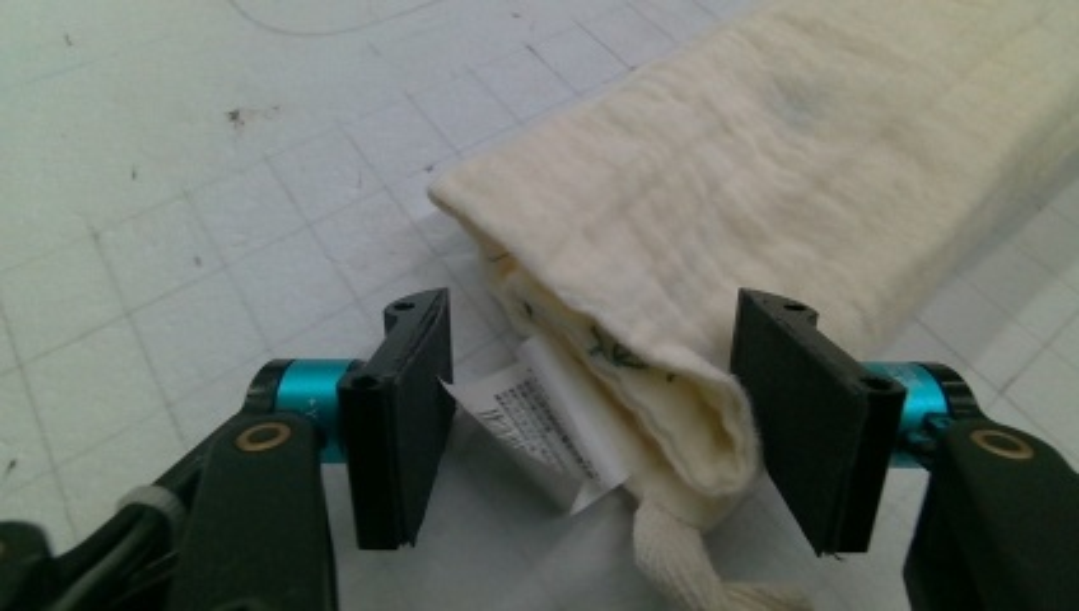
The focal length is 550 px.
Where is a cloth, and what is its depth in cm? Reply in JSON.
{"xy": [802, 159], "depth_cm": 10.4}
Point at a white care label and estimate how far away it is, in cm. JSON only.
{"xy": [533, 400], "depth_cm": 9.7}
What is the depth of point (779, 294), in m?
0.093
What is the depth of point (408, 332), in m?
0.079
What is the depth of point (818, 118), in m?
0.108
